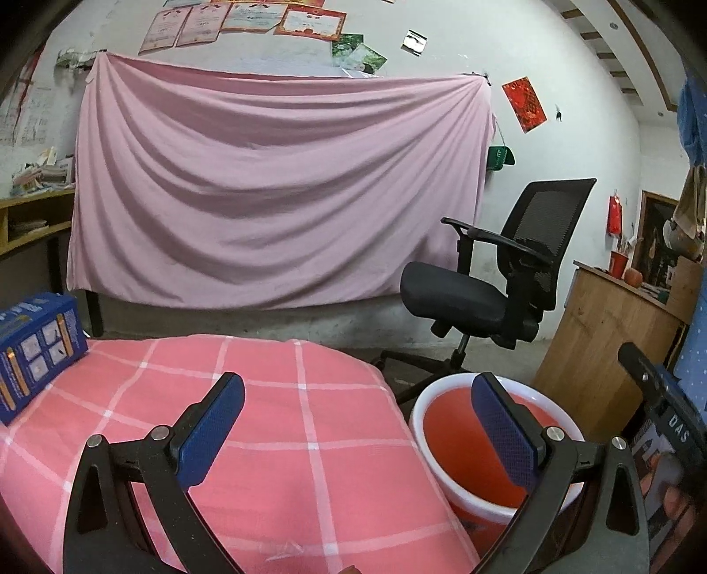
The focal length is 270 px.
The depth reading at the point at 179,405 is 21.5 cm.
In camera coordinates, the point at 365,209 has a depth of 103.2 cm.
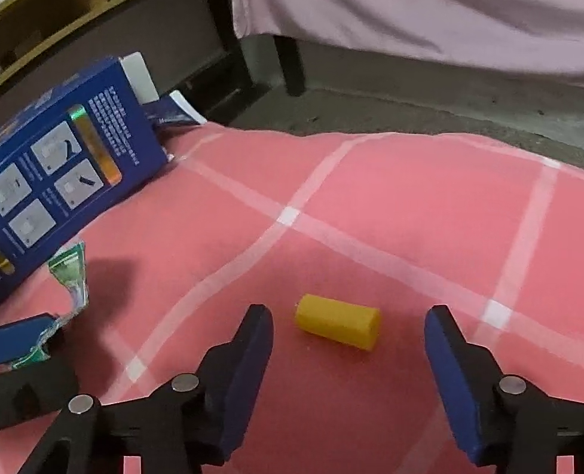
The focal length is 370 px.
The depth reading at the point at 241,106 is 131.9 cm.
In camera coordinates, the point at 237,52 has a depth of 126.9 cm.
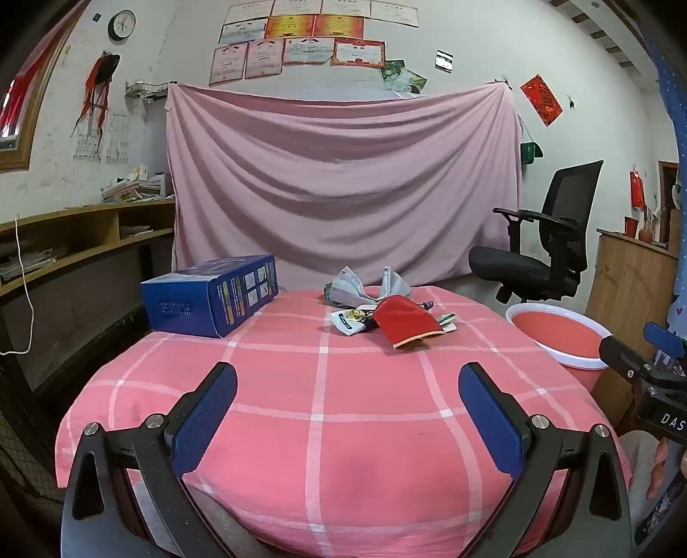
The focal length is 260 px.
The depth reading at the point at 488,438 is 7.4 cm.
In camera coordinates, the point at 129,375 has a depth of 19.7 cm.
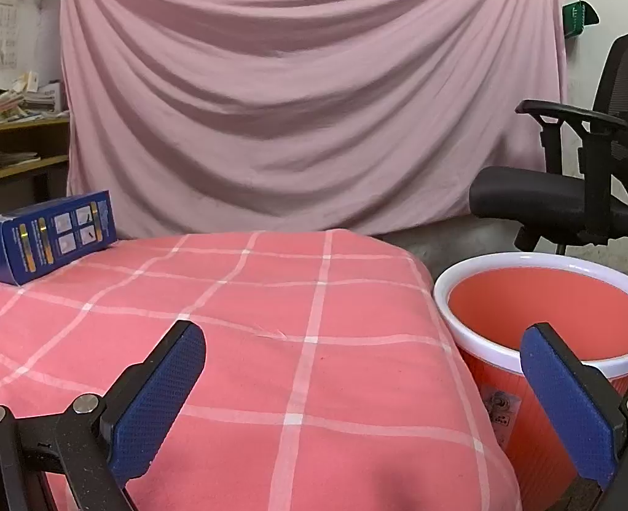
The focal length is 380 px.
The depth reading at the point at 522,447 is 29.5 cm.
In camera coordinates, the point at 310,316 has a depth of 30.8 cm.
